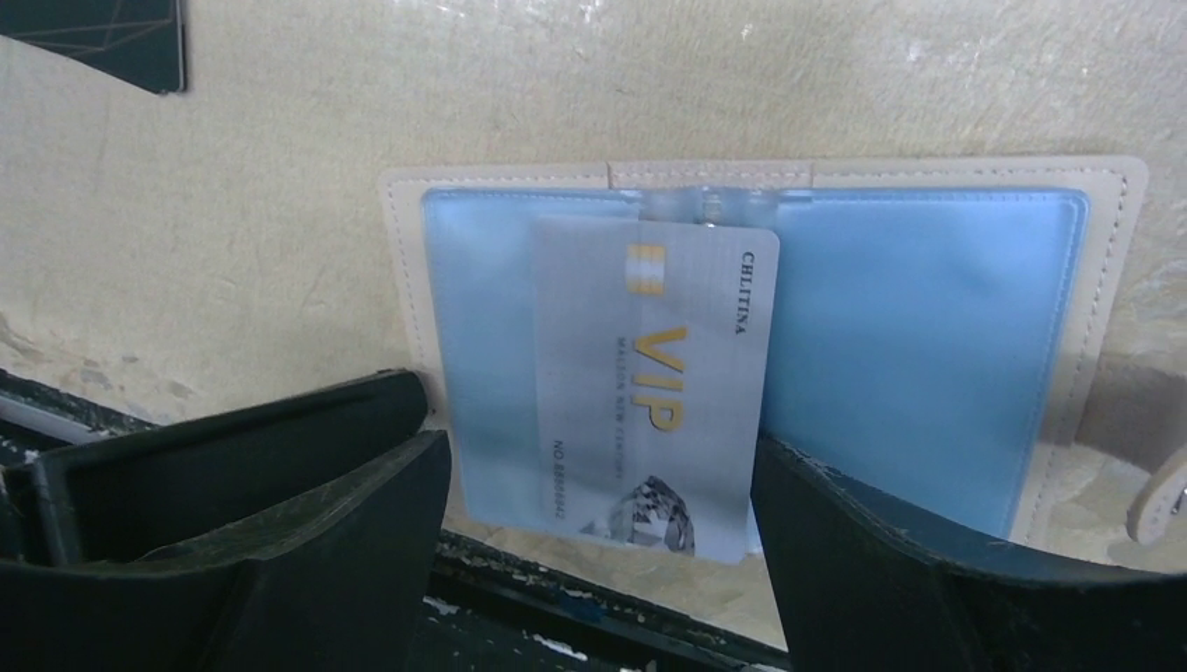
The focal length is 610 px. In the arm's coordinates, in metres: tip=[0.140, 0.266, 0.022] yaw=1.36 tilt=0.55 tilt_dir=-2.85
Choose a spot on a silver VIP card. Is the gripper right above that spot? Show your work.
Silver VIP card: pixel (650, 378)
Spot straight below the gripper: (604, 440)
Offset right in the image ≈ 0.011 m
Offset up in the image ≈ 0.019 m
Image right, in the arm's axes = (cos(yaw), sin(yaw)) = (cos(1.36), sin(1.36)) = (0.209, 0.978)
Image up, in the arm's axes = (-sin(yaw), cos(yaw)) = (-0.978, 0.209)
Move = offset right × image right + offset up × image up = 0.011 × (0.209, 0.978) + 0.019 × (-0.978, 0.209) = (-0.016, 0.015) m
Goal = tip + move = (0.140, 0.266) + (-0.016, 0.015) = (0.124, 0.281) m
Distance to move = √((-0.016)² + 0.015²) = 0.022 m
Lined up (within 0.02 m)? 0.022 ≥ 0.02, so no
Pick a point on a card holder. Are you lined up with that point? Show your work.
Card holder: pixel (409, 304)
Spot straight below the gripper: (604, 440)
Offset right in the image ≈ -0.057 m
Offset up in the image ≈ 0.030 m
Image right, in the arm's axes = (cos(yaw), sin(yaw)) = (cos(1.36), sin(1.36)) = (0.209, 0.978)
Image up, in the arm's axes = (-sin(yaw), cos(yaw)) = (-0.978, 0.209)
Move = offset right × image right + offset up × image up = -0.057 × (0.209, 0.978) + 0.030 × (-0.978, 0.209) = (-0.041, -0.049) m
Goal = tip + move = (0.140, 0.266) + (-0.041, -0.049) = (0.099, 0.217) m
Distance to move = √((-0.041)² + (-0.049)²) = 0.064 m
Lined up (within 0.02 m)? 0.064 ≥ 0.02, so no
